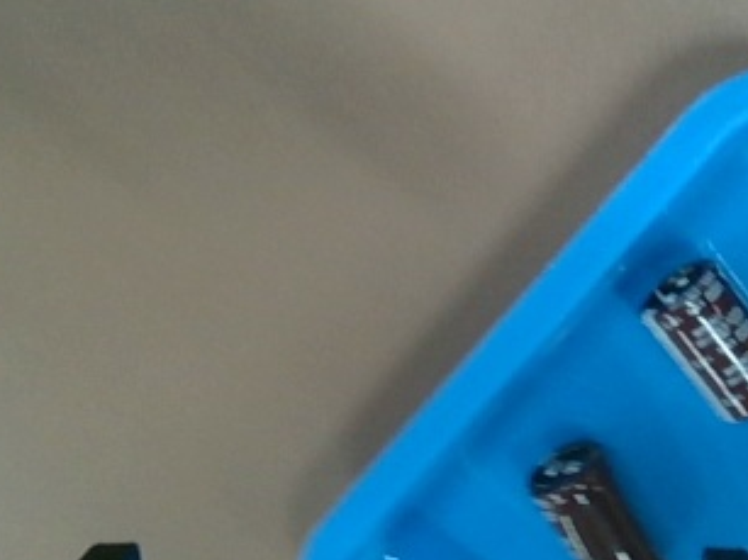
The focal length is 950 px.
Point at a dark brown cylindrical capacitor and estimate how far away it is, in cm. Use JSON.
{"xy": [578, 493], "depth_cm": 31.7}
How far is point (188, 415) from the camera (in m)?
0.36
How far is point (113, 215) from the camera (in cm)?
34.3
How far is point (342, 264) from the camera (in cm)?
33.8
